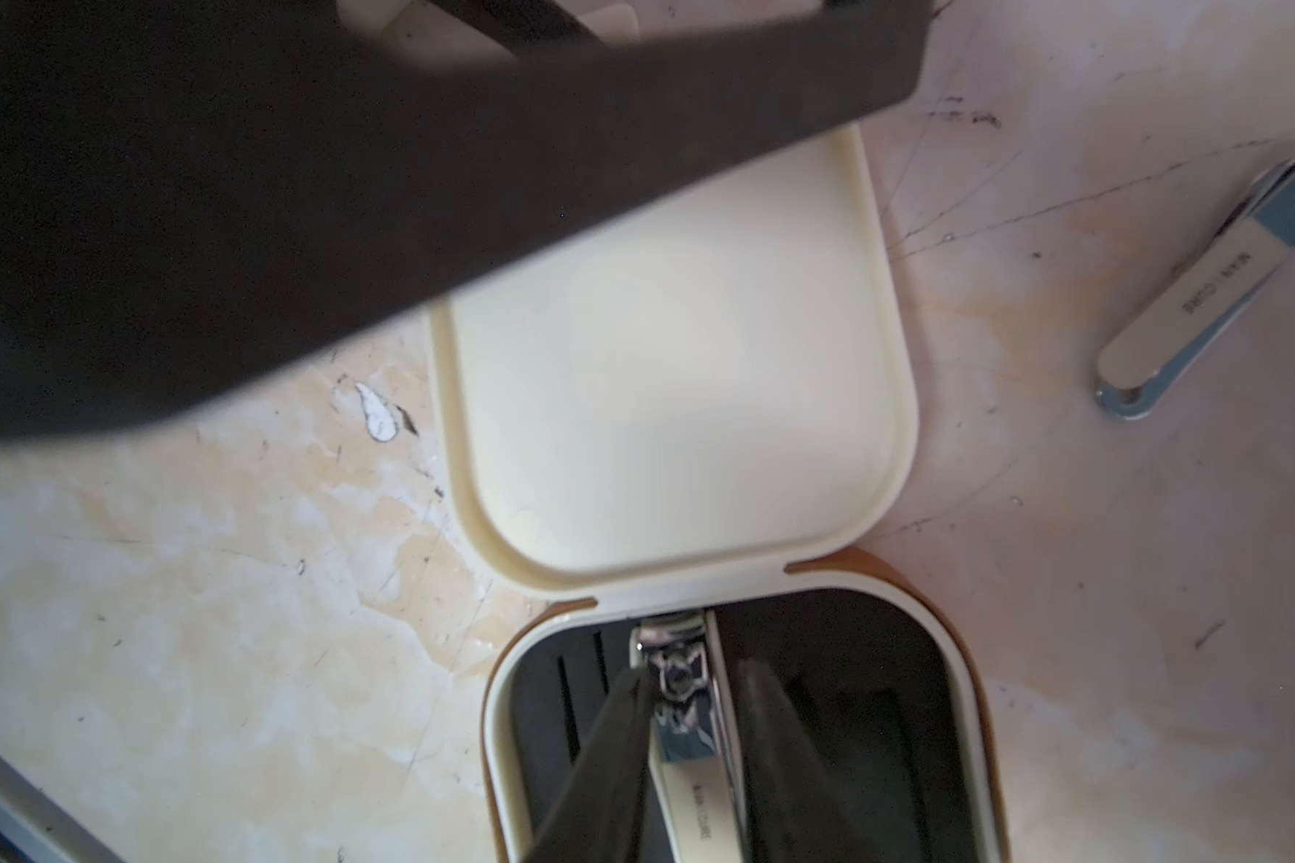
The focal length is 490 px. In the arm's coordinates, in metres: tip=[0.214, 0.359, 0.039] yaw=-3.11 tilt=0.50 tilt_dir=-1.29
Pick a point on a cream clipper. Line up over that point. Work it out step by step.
Cream clipper: at (690, 756)
Spot straight below the gripper: (690, 705)
Error right in the image: about 0.001 m
Error up in the image: about -0.009 m
Image right, in the arm's axes = (cos(yaw), sin(yaw)) = (cos(-3.11), sin(-3.11)) = (-1.000, -0.032)
Image up, in the arm's axes = (-sin(yaw), cos(yaw)) = (0.032, -1.000)
Move = error right * image right + error up * image up = 0.001 * (-1.000, -0.032) + (-0.009) * (0.032, -1.000) = (-0.001, 0.009) m
Goal = tip + move = (0.214, 0.359) + (-0.001, 0.009) = (0.213, 0.368) m
Length of the move = sqrt((-0.001)^2 + 0.009^2) = 0.009 m
Already lined up (within 0.02 m)? 0.009 < 0.02, so yes
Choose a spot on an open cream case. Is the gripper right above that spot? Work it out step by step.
Open cream case: at (669, 363)
Spot straight below the gripper: (690, 705)
Error right in the image: about -0.008 m
Error up in the image: about 0.066 m
Image right, in the arm's axes = (cos(yaw), sin(yaw)) = (cos(-3.11), sin(-3.11)) = (-1.000, -0.032)
Image up, in the arm's axes = (-sin(yaw), cos(yaw)) = (0.032, -1.000)
Move = error right * image right + error up * image up = -0.008 * (-1.000, -0.032) + 0.066 * (0.032, -1.000) = (0.010, -0.066) m
Goal = tip + move = (0.214, 0.359) + (0.010, -0.066) = (0.224, 0.293) m
Length of the move = sqrt(0.010^2 + (-0.066)^2) = 0.067 m
Lined up (within 0.02 m)? 0.067 >= 0.02, so no
